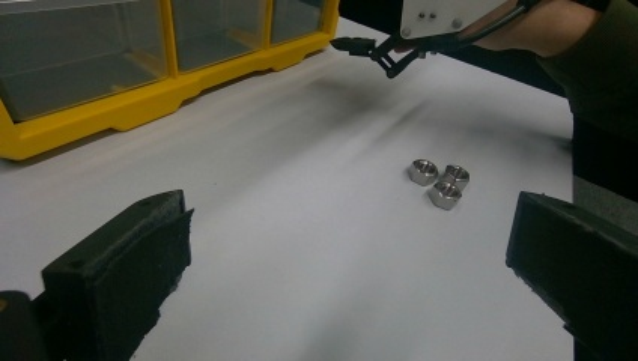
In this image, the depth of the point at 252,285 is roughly 18.4 centimetres.
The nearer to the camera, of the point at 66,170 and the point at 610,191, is the point at 66,170.
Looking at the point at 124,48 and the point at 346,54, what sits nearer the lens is the point at 124,48.
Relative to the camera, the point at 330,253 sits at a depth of 20.9 centimetres.
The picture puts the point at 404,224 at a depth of 24.0 centimetres.
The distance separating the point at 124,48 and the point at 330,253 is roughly 21.2 centimetres.
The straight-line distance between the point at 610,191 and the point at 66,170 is 177.7 centimetres.
